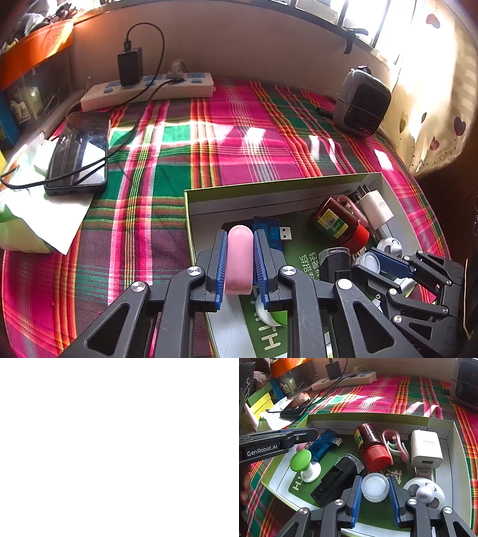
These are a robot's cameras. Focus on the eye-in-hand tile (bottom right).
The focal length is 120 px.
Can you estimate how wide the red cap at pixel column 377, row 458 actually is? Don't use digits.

three centimetres

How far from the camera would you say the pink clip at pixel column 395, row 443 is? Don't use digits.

fifteen centimetres

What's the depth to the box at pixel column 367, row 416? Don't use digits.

seventeen centimetres

